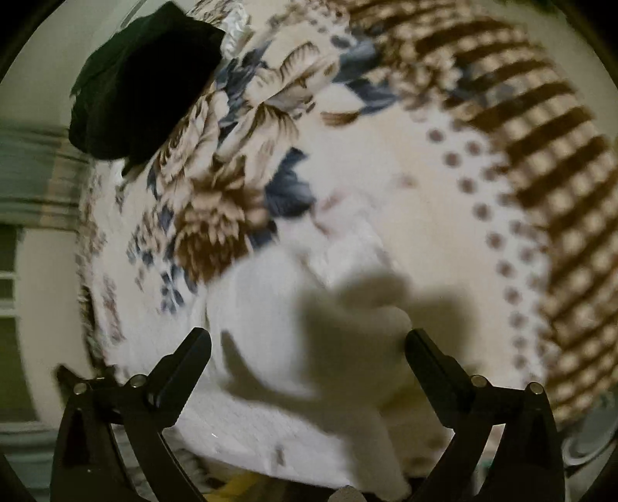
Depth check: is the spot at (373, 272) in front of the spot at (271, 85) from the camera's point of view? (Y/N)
Y
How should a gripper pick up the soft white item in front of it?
Pinch a raised fold gently between the fingers and lift slowly so it doesn't snag or drag the fabric below.
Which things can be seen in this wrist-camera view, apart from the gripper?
A floral and checked bedspread, a bunched white cloth, a dark cloth-like item and a bluish curtain are in view.
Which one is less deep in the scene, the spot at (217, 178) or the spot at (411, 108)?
The spot at (411, 108)
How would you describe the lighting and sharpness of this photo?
Dim and somewhat blurry, with soft shadows
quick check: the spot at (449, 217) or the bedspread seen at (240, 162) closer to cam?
The spot at (449, 217)
